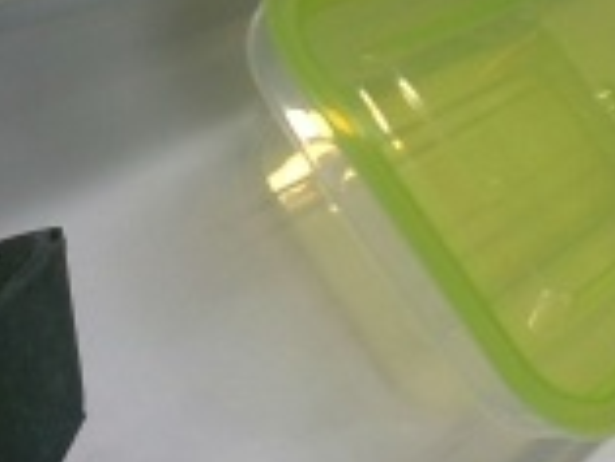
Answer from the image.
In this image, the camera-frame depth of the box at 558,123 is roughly 24.8 centimeters.
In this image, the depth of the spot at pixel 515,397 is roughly 14.5 centimeters.
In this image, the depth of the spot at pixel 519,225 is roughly 22.6 centimeters.
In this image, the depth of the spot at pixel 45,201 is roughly 17.6 centimeters.
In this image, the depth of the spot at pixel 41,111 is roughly 18.5 centimeters.
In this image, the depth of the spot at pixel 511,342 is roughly 14.9 centimeters.
